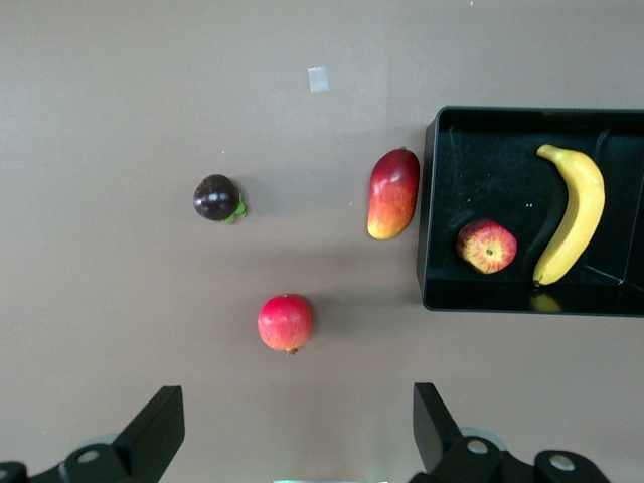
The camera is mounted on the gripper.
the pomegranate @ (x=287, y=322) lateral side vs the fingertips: left
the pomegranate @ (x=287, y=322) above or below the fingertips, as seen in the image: above
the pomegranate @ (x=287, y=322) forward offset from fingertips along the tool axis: 35.2 cm
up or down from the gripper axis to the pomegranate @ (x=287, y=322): down
